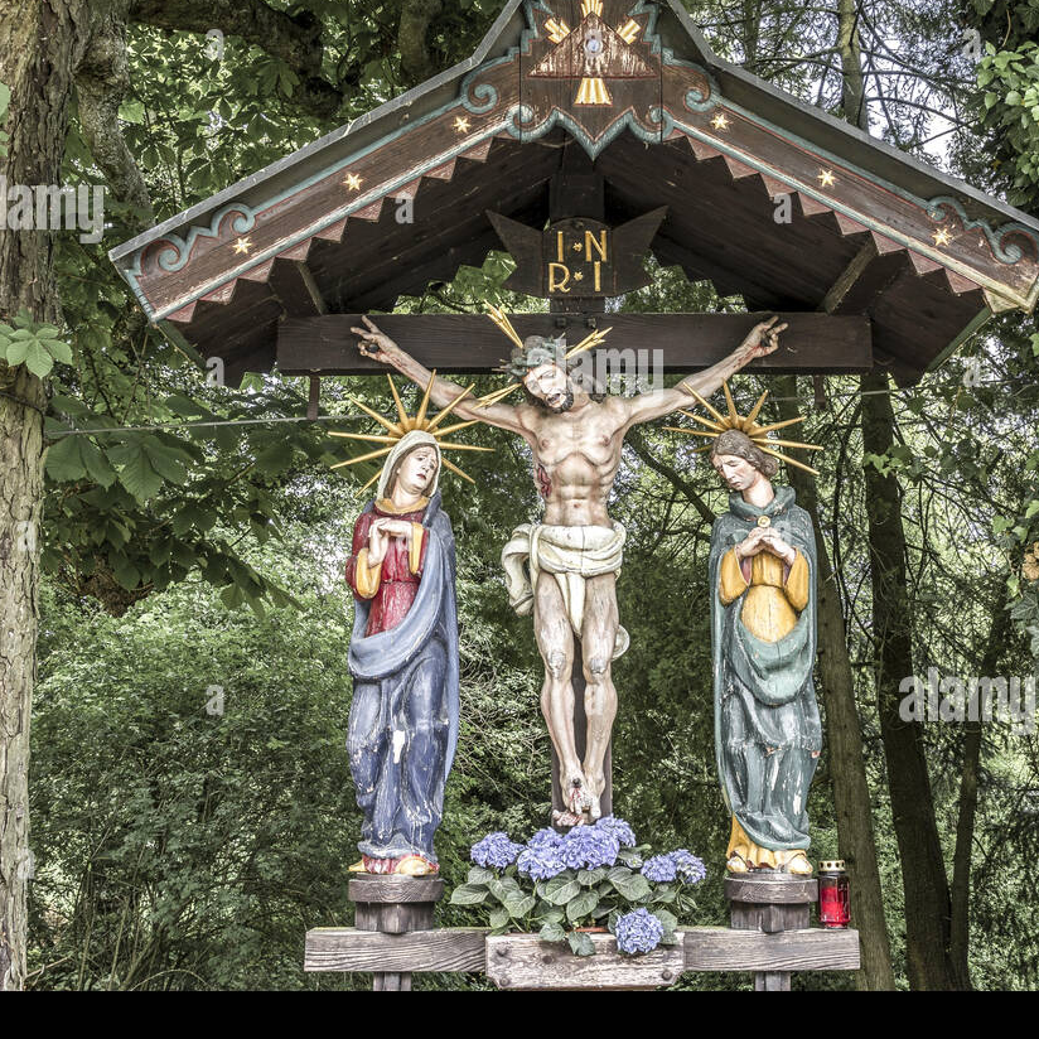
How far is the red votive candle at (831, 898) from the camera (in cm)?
583.2
